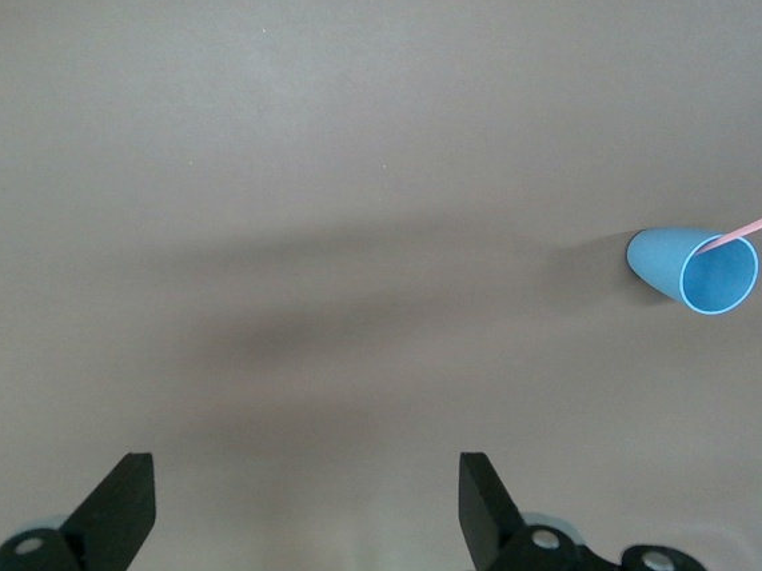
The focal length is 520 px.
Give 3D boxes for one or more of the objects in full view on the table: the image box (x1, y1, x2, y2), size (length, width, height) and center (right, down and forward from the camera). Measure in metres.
blue plastic cup: [627, 228, 758, 315]; [0.080, 0.075, 0.095]; [0.308, -0.024, 0.552] m

